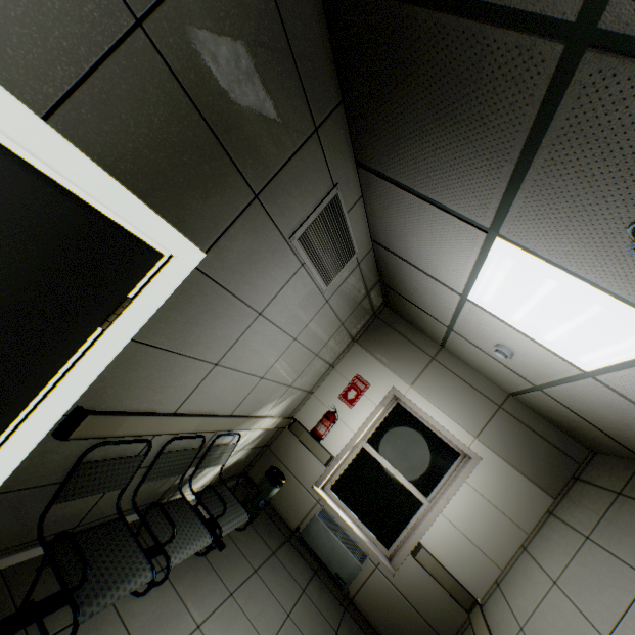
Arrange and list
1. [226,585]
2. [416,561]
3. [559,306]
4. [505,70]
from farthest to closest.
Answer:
[416,561] > [226,585] > [559,306] > [505,70]

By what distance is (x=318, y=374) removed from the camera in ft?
14.7

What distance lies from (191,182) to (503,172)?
1341 mm

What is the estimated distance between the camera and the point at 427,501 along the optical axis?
13.7 feet

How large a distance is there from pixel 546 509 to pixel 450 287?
303 centimetres

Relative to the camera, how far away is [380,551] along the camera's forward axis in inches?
162

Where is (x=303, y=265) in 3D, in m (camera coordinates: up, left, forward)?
(0.40, 0.11, 2.48)

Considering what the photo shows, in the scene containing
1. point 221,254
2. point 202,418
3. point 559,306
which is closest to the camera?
point 221,254

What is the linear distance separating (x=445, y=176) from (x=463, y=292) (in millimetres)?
1254

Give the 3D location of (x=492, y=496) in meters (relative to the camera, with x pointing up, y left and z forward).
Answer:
(-2.14, -2.09, 3.90)

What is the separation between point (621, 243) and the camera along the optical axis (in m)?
1.29

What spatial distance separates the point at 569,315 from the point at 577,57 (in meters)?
1.44

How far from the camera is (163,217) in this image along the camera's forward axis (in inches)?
55.2

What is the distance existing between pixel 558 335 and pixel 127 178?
2.58m

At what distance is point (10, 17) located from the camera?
0.80 meters

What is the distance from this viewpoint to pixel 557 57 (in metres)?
0.94

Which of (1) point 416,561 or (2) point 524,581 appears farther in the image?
(1) point 416,561

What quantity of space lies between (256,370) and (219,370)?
516mm

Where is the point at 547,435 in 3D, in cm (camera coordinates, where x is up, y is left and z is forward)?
(-142, -279, 394)

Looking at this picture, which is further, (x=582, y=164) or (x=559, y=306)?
(x=559, y=306)

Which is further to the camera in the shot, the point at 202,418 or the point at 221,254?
the point at 202,418

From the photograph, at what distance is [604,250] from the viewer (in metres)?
1.36

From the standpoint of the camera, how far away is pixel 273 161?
5.46 ft
